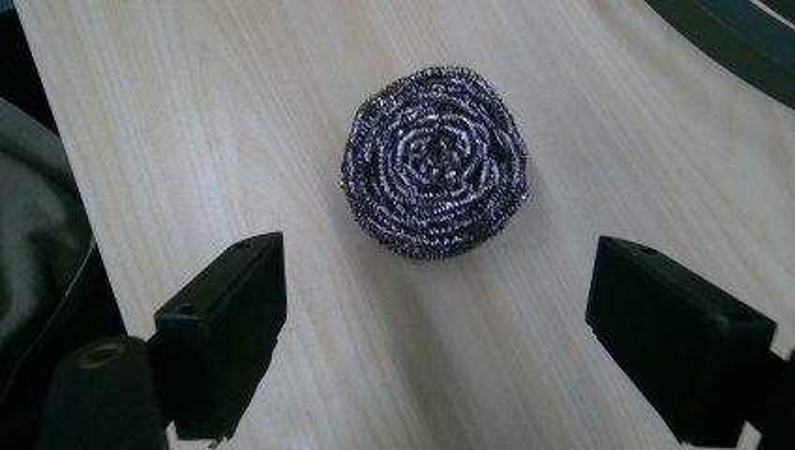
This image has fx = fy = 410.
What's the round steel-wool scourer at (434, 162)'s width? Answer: 5.4 centimeters, roughly.
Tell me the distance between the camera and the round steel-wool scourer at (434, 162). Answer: It's 11.7 centimeters away.
